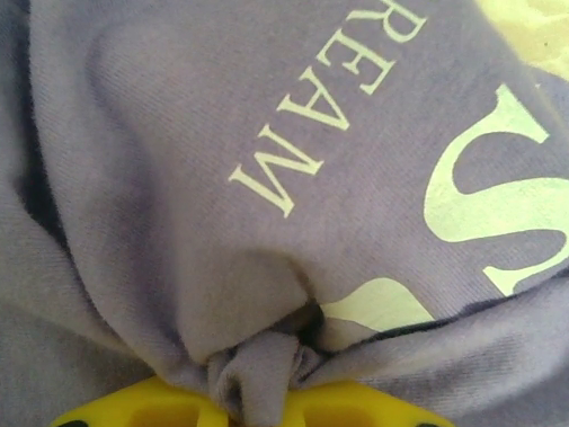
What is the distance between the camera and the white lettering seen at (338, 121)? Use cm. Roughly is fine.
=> 7cm
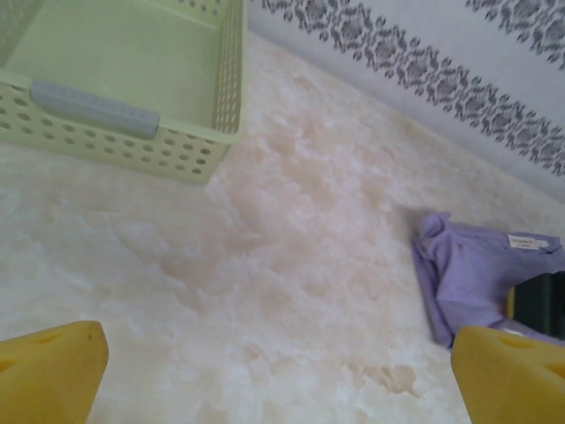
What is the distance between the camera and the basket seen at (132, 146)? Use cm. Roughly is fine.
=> 28cm
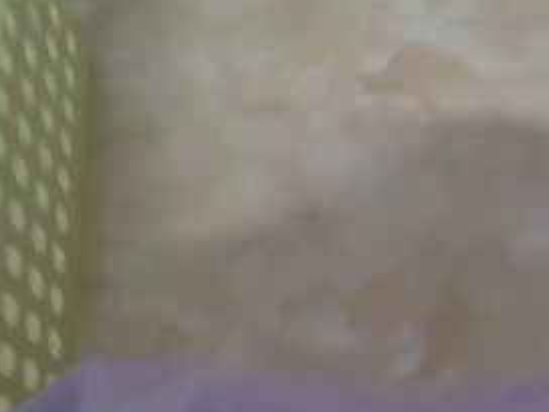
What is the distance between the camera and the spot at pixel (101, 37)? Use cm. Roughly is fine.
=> 34cm
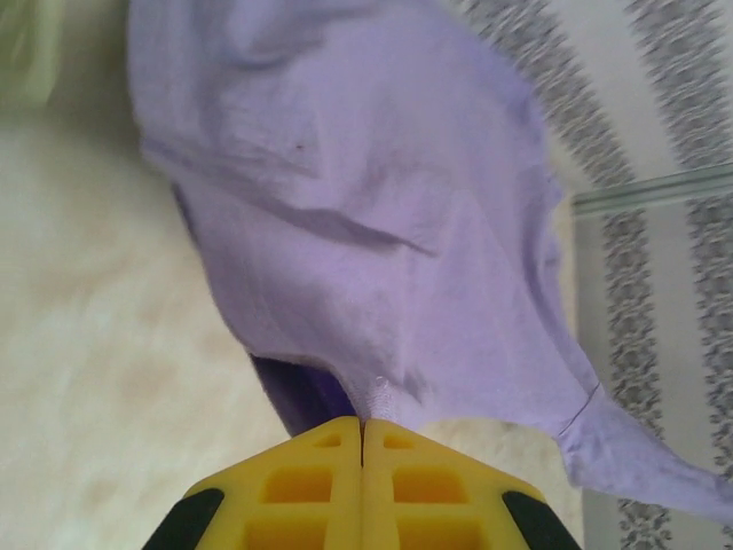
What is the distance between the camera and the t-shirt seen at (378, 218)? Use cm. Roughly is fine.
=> 30cm
